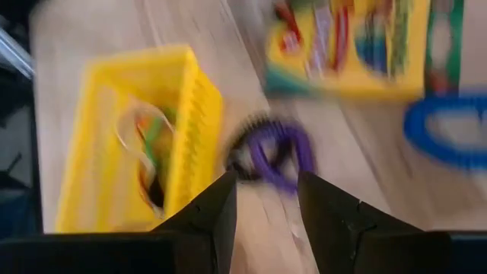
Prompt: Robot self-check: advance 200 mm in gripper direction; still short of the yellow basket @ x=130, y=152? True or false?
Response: False.

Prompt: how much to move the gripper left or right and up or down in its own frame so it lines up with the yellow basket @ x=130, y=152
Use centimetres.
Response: Move the gripper 12.0 cm left and 3.8 cm down.

